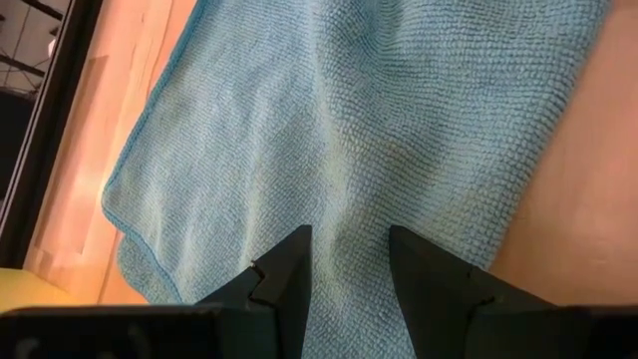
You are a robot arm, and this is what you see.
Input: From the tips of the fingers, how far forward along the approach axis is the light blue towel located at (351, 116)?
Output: Still 20 mm.
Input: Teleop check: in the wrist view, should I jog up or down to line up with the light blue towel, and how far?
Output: Approximately 38 mm up.
